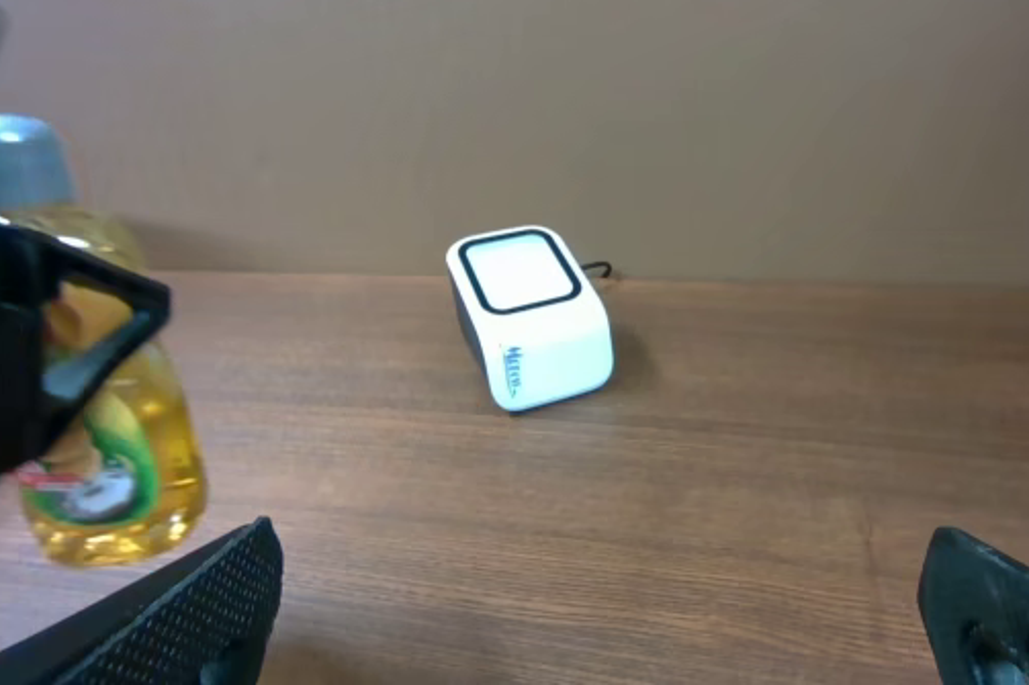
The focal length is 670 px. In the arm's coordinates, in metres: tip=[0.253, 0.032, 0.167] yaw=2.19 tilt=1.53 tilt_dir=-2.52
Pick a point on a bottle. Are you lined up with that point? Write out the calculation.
Bottle: pixel (113, 489)
Where the gripper would land if it went straight down: below the picture
Gap right in the picture ≈ -0.183 m
Gap up in the picture ≈ 0.114 m
Picture right, in the arm's axes = (cos(yaw), sin(yaw)) = (cos(2.19), sin(2.19)) = (-0.580, 0.814)
Picture up, in the arm's axes = (-sin(yaw), cos(yaw)) = (-0.814, -0.580)
Move = gap right × picture right + gap up × picture up = -0.183 × (-0.580, 0.814) + 0.114 × (-0.814, -0.580) = (0.013, -0.215) m
Goal = tip + move = (0.253, 0.032) + (0.013, -0.215) = (0.266, -0.183) m
Distance to move = √(0.013² + (-0.215)²) = 0.215 m
Lined up (within 0.02 m)? 0.215 ≥ 0.02, so no
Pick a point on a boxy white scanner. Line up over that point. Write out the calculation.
Boxy white scanner: pixel (532, 315)
Where the gripper would land if it went straight down: below the picture
Gap right in the picture ≈ -0.054 m
Gap up in the picture ≈ 0.324 m
Picture right, in the arm's axes = (cos(yaw), sin(yaw)) = (cos(2.19), sin(2.19)) = (-0.580, 0.814)
Picture up, in the arm's axes = (-sin(yaw), cos(yaw)) = (-0.814, -0.580)
Move = gap right × picture right + gap up × picture up = -0.054 × (-0.580, 0.814) + 0.324 × (-0.814, -0.580) = (-0.232, -0.232) m
Goal = tip + move = (0.253, 0.032) + (-0.232, -0.232) = (0.021, -0.200) m
Distance to move = √((-0.232)² + (-0.232)²) = 0.328 m
Lined up before moving (within 0.02 m)? 0.328 ≥ 0.02, so no
